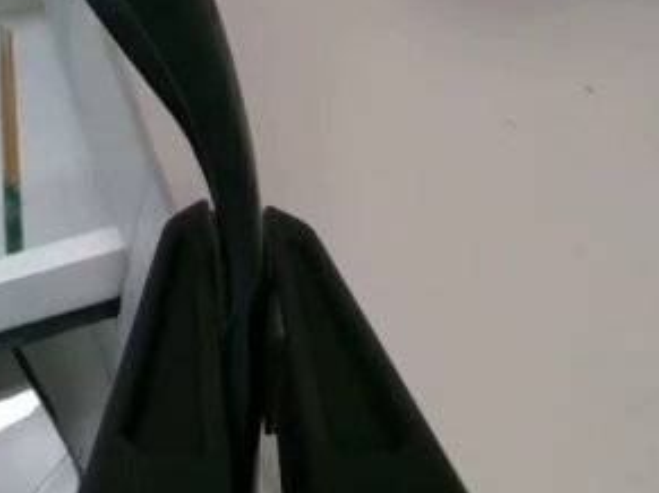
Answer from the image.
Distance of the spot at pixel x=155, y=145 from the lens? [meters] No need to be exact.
around 0.23 m
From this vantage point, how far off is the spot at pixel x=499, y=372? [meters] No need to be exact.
around 0.24 m
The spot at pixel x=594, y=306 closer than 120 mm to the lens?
no
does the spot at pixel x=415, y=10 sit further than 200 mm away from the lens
yes
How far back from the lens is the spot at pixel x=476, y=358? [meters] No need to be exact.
around 0.24 m
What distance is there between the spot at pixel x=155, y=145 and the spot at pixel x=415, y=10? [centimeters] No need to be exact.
around 11 cm
